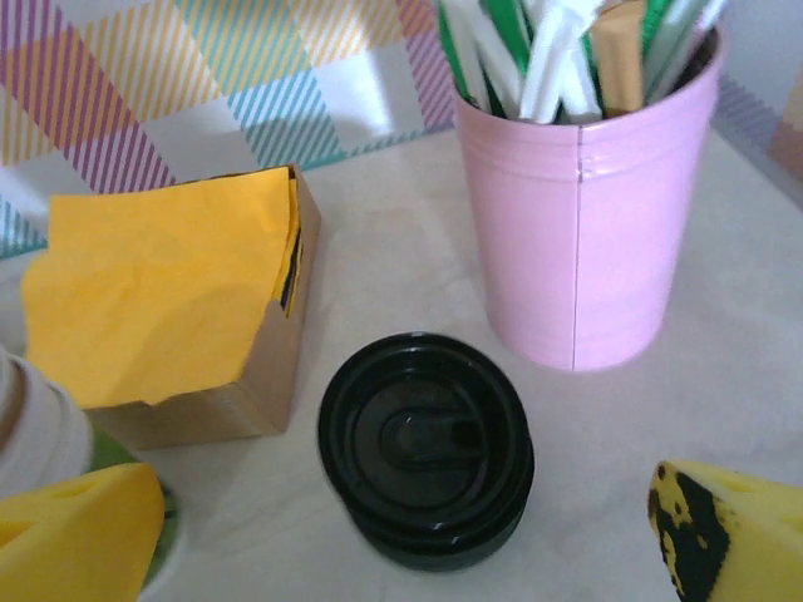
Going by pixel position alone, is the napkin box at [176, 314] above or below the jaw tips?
Above
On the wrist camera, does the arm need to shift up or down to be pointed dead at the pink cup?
Up
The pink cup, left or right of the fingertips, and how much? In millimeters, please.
Right by 75 millimeters
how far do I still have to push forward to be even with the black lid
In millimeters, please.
108 millimeters
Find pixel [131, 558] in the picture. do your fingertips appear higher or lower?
Higher
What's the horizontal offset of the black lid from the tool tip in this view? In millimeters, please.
Right by 11 millimeters
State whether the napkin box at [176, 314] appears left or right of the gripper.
Left
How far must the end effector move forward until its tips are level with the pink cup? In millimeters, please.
121 millimeters
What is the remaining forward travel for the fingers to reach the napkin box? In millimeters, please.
233 millimeters
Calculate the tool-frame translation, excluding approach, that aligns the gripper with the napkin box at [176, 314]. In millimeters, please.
Left by 154 millimeters, down by 85 millimeters
